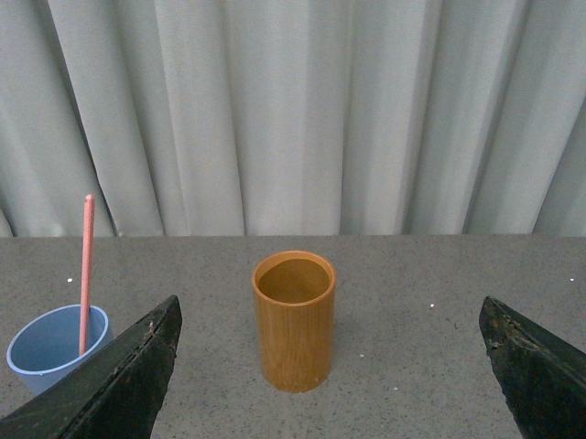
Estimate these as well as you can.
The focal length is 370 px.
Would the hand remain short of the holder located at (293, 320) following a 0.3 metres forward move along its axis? no
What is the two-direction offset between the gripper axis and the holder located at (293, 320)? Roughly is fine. left: 0.01 metres, down: 0.17 metres
